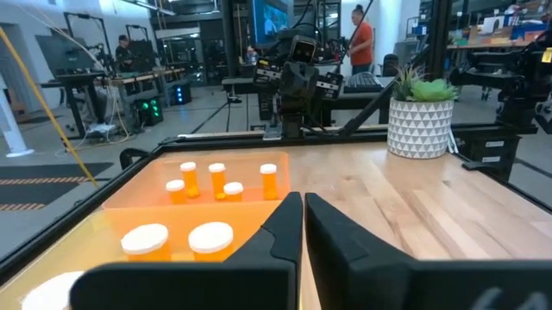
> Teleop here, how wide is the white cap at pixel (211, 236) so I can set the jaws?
4.3 centimeters.
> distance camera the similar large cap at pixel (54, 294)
22.1 centimeters.
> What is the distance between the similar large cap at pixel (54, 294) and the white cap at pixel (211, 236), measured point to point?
13.1 centimeters.
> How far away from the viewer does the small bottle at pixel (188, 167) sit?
48.9 centimeters.
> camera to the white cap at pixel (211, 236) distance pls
28.3 centimeters.
